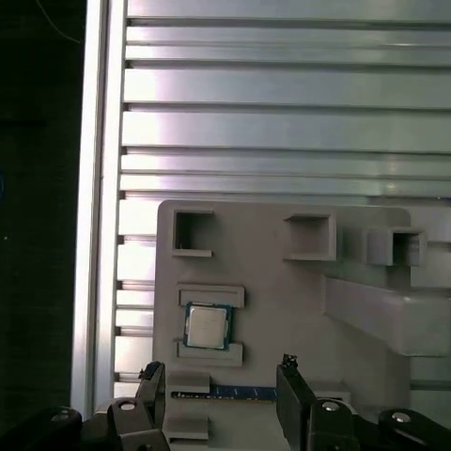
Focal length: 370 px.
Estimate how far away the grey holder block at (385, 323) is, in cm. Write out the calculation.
True size ≈ 2.6 cm
Edge pixels: (383, 341), (391, 291)
Size in the image = √((391 - 383)² + (341 - 291)²) = 51 px
Distance = focal length · true size / size in the image = 370 · 2.6 / 51 = 18.9 cm
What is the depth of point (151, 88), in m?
0.338
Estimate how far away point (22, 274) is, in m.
1.198
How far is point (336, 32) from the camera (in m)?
0.336
